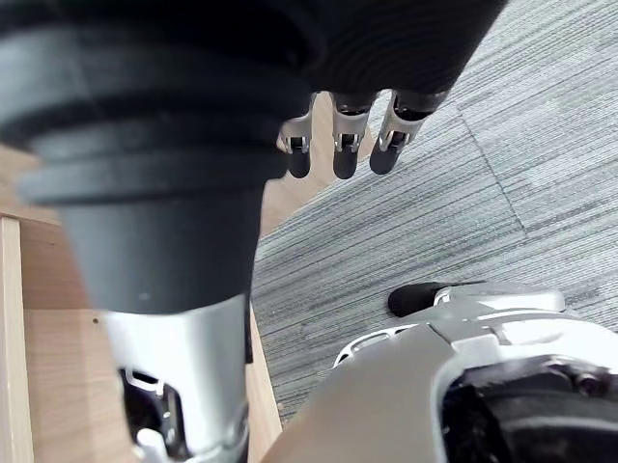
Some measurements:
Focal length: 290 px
camera depth of the point at (523,80):
560 millimetres.
viewer distance to the point at (362,375):
85 millimetres.
estimated depth of the point at (403,433):
60 millimetres.
depth at the point at (575,445):
62 millimetres.
